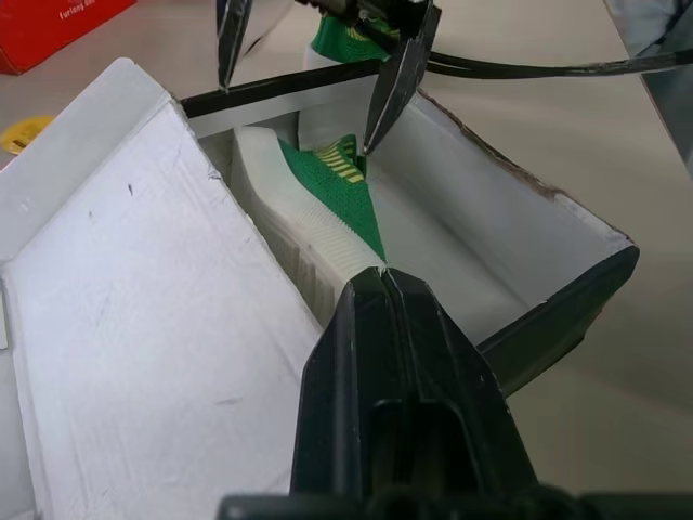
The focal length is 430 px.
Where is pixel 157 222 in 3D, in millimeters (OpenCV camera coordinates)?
(-61, -12, 138)

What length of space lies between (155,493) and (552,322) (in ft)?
0.370

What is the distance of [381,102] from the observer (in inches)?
6.99

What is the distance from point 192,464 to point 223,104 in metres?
0.133

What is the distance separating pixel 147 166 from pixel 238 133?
4.1cm

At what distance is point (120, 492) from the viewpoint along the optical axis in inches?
4.18

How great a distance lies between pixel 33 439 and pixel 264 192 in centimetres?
10.5

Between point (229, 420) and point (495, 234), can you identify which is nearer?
point (229, 420)

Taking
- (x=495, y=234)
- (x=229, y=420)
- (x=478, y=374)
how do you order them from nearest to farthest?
(x=478, y=374) < (x=229, y=420) < (x=495, y=234)

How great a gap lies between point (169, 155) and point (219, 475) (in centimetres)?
10.6

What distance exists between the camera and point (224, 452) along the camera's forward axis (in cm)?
9.7

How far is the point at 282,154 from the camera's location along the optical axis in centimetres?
17.1

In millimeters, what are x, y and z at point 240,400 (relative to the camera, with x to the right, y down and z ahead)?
(-25, 33, 100)

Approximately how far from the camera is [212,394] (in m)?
0.104

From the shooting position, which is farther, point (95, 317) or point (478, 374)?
point (95, 317)

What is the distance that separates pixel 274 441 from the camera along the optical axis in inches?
3.70

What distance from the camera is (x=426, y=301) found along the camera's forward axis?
0.249 ft

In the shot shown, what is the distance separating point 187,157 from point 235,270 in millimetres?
52

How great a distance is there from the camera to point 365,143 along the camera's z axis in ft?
0.587

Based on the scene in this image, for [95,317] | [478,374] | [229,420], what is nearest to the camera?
[478,374]

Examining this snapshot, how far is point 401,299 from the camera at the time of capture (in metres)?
0.076

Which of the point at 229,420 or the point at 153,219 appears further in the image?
the point at 153,219

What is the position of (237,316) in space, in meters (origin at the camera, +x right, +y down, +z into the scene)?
(-0.028, 0.014, 0.110)
